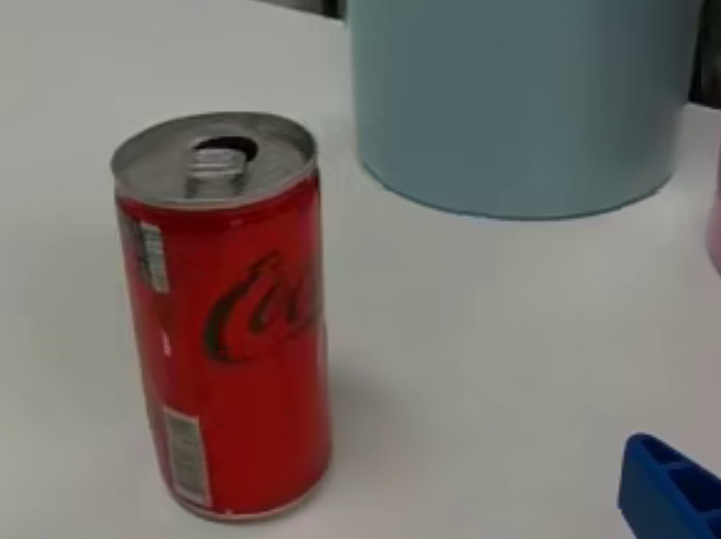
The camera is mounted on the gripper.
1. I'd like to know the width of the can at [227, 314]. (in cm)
It's about 4.9cm across.
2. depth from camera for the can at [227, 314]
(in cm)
23.7cm, roughly.
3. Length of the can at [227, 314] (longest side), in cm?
My estimate is 11.2cm.
